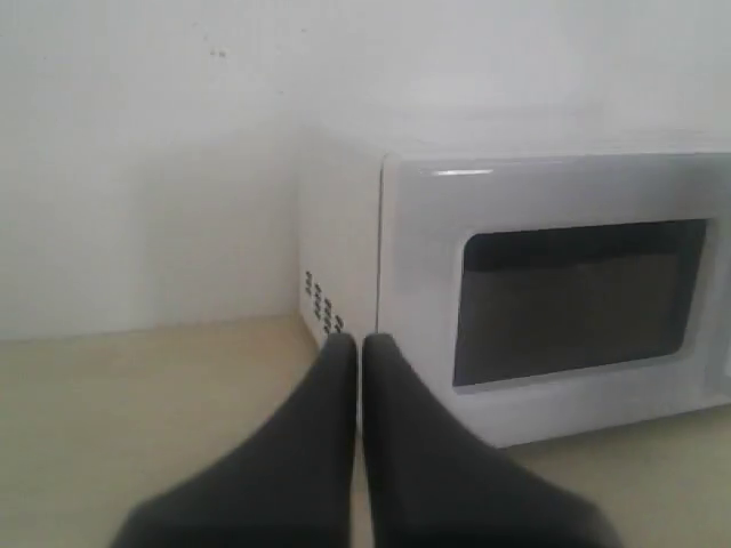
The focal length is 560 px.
Of the spot at pixel (299,140) and the spot at pixel (610,260), the lower depth value goes to the spot at pixel (610,260).
From the viewpoint of this photo, the spot at pixel (138,474) is 42.4 centimetres away.
In this photo, of the spot at pixel (403,62) and the spot at pixel (158,474), the one closer to the camera is the spot at pixel (158,474).
The z-distance from the camera to the spot at pixel (284,161) is 61.6 centimetres.
The scene depth at the spot at pixel (556,37) is 67.5 centimetres.
As the crow flies, the spot at pixel (403,62) to the spot at pixel (556,37) is 19.7 centimetres.
